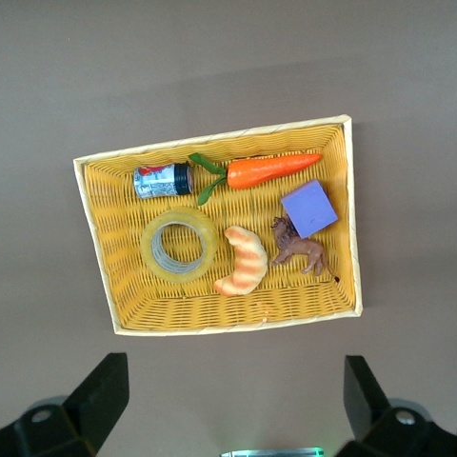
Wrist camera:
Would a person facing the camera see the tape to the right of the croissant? yes
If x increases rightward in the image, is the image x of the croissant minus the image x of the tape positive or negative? positive
